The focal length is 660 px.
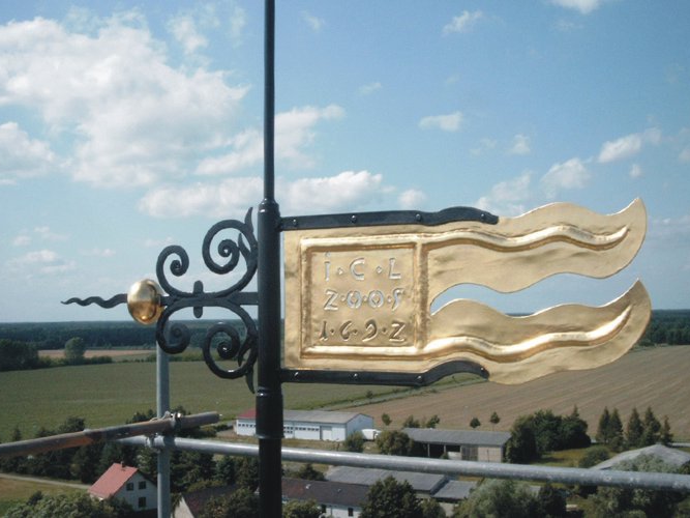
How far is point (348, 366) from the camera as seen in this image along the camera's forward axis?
1997mm

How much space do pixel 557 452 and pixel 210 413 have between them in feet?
78.2

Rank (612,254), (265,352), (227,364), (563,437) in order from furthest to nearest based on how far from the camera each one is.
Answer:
(563,437), (227,364), (265,352), (612,254)

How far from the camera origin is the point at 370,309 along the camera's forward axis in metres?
1.99

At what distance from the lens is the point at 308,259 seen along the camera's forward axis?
2081mm

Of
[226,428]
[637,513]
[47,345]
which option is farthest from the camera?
[47,345]

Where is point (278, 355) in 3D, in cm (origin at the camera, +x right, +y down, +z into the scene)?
(-21, 31, 211)

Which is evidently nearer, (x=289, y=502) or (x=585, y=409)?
(x=289, y=502)

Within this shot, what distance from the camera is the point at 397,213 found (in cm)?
199

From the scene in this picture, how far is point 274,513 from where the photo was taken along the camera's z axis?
6.74 ft

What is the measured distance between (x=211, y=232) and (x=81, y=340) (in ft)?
116

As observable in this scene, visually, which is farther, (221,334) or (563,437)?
(563,437)

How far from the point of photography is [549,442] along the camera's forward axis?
969 inches

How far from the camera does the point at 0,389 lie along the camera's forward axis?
22.9 metres

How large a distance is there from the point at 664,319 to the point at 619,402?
18.3 ft

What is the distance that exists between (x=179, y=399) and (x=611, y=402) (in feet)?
59.6

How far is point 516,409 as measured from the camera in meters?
29.9

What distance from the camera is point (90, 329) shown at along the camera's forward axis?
47.9 meters

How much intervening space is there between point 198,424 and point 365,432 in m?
23.7

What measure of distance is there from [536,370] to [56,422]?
17.4 m

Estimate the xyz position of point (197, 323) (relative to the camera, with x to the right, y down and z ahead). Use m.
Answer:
(-0.68, 0.30, 3.03)

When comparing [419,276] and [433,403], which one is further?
[433,403]

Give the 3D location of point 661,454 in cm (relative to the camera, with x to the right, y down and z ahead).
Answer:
(793, 489, 1664)
